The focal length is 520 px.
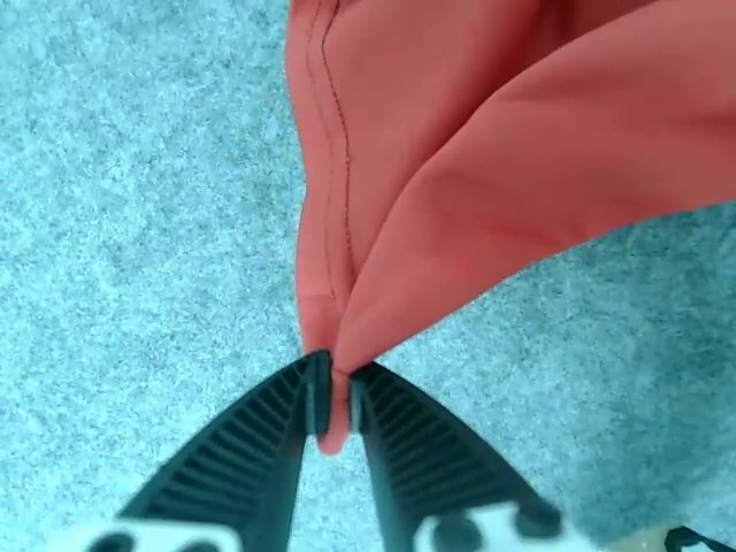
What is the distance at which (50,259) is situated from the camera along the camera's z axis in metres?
0.225

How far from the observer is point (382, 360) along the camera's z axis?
225mm

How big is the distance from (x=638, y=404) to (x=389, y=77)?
0.558 feet

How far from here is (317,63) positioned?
173 mm

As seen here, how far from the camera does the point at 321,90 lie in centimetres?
17.4

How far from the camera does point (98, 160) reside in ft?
0.694

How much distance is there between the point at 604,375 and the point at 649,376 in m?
0.018

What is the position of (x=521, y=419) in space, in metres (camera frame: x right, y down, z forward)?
(0.068, 0.062, 0.228)

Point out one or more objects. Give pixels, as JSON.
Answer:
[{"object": "red shirt", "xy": [460, 174]}]

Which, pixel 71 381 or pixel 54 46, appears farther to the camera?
pixel 71 381

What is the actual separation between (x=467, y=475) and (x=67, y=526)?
262 millimetres

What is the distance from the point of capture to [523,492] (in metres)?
0.083

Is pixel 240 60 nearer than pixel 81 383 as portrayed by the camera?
Yes

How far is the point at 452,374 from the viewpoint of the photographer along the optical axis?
8.87 inches

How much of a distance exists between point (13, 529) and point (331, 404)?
0.249 m

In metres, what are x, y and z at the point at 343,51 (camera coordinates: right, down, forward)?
(-0.008, -0.074, 0.170)

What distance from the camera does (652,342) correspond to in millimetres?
215
